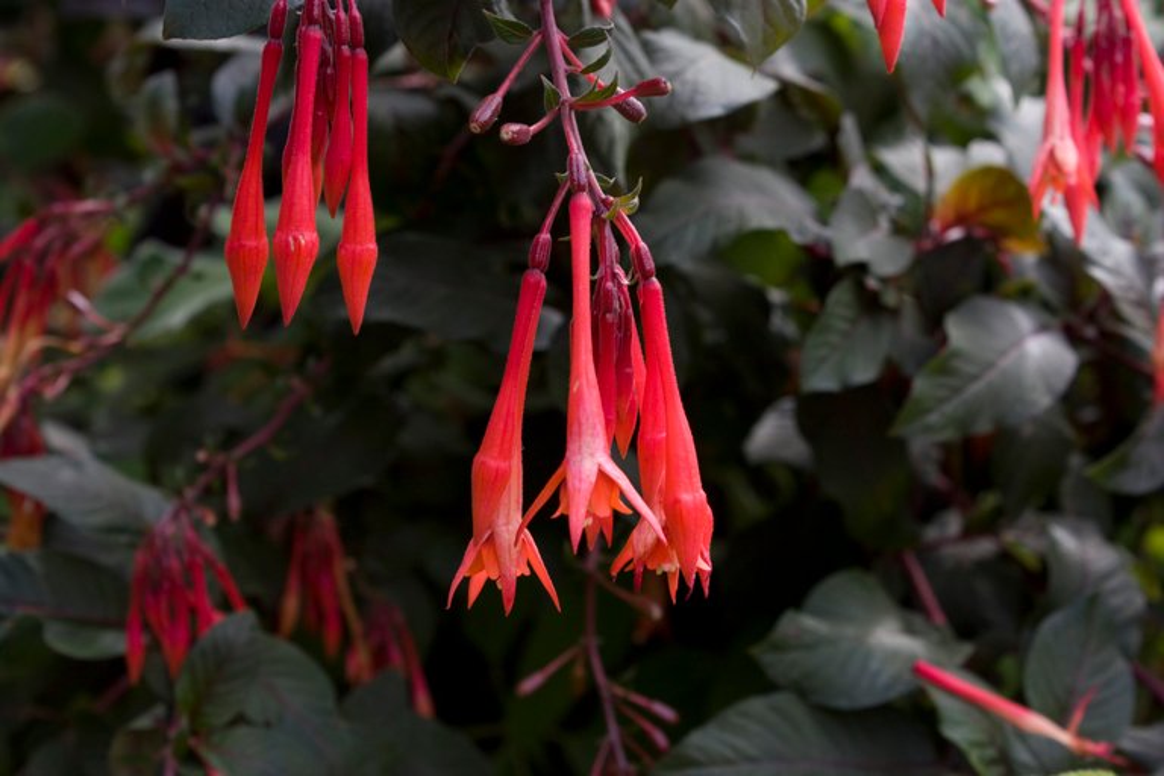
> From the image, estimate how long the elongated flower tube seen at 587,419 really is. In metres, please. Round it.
About 0.06 m.
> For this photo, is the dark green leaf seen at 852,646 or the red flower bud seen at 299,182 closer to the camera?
The red flower bud.
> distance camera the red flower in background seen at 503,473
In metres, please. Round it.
About 0.31 m.
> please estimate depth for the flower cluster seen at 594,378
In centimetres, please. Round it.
About 31 cm.
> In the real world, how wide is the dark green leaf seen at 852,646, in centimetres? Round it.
About 3 cm.
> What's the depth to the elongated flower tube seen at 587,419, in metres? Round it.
About 0.31 m.
